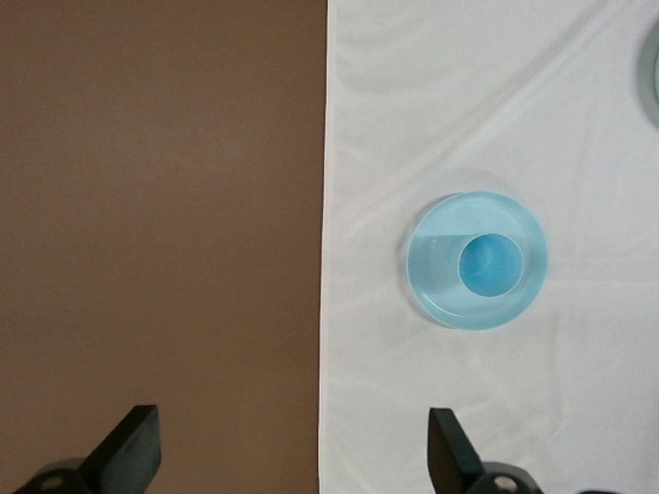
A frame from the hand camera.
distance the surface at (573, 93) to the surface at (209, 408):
64.4 centimeters.
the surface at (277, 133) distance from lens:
59.7 centimeters.
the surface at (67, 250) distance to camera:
61.4 centimeters.
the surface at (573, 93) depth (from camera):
59.0 centimeters.
